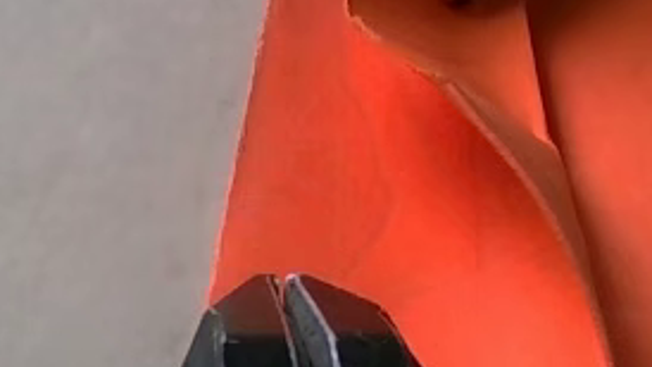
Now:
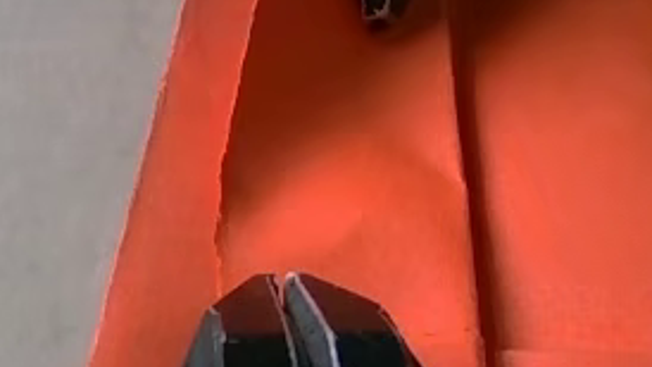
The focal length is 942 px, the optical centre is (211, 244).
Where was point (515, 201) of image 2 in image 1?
[591, 174]
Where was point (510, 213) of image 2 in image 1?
[587, 184]
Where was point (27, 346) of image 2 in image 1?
[147, 278]
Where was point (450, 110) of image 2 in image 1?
[529, 87]
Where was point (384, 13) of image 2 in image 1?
out of view
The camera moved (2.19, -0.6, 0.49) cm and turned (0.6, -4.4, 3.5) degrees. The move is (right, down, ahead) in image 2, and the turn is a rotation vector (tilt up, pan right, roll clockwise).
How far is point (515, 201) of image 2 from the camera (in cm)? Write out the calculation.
Match in image 1: (591, 174)
Lens distortion: small
Without the rotation = (591, 174) rotated by (-0.6, 4.4, -3.5) degrees = (673, 156)
Parallax in x = 673 - 515 = 158 px
Pixels from centre = 673 - 211 = 462 px
Depth = (focal length · move right - pixels from centre · move ahead) / parallax = (942 · 2.19 - 462 · 0.49) / 158 = (2062.98 - 226.38) / 158 = 1836.6 / 158 = 11.6 cm
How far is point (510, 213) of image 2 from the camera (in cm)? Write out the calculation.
Match in image 1: (587, 184)
Lens distortion: small
Without the rotation = (587, 184) rotated by (-0.6, 4.4, -3.5) degrees = (669, 166)
Parallax in x = 669 - 510 = 159 px
Pixels from centre = 669 - 211 = 458 px
Depth = (focal length · move right - pixels from centre · move ahead) / parallax = (942 · 2.19 - 458 · 0.49) / 159 = (2062.98 - 224.42) / 159 = 1838.56 / 159 = 11.6 cm
